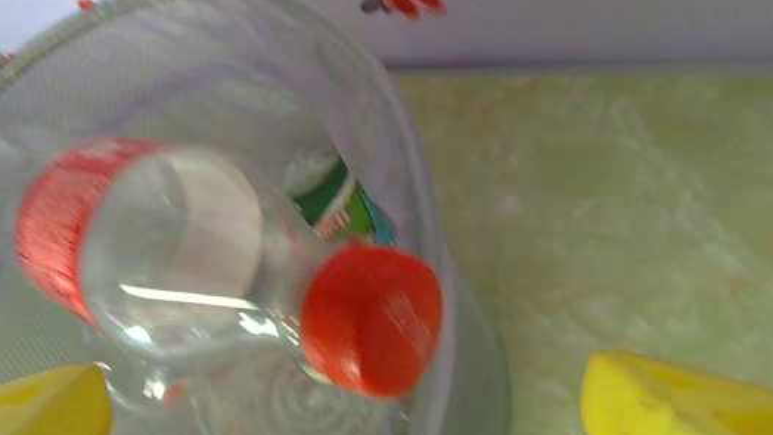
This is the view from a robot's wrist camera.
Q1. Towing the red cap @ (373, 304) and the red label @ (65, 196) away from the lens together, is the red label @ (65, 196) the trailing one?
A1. no

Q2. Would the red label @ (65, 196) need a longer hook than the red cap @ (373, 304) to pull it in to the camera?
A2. yes

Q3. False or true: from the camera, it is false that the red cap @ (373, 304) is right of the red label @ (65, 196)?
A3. false

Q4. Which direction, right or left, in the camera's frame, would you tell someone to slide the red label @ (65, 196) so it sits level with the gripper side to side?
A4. right

